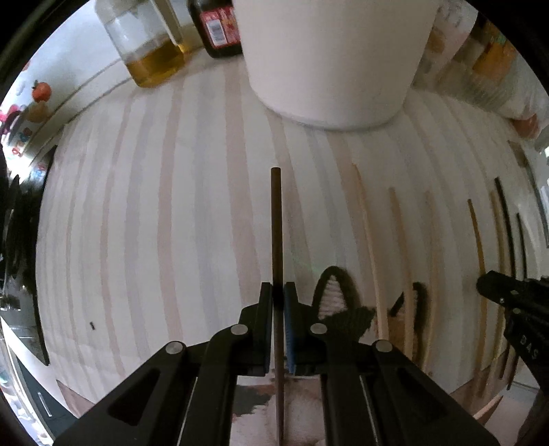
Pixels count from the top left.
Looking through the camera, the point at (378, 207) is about 0.134 metres away.
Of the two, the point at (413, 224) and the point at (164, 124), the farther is the point at (164, 124).
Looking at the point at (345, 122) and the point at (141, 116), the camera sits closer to the point at (345, 122).
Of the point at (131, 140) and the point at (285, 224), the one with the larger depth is the point at (131, 140).
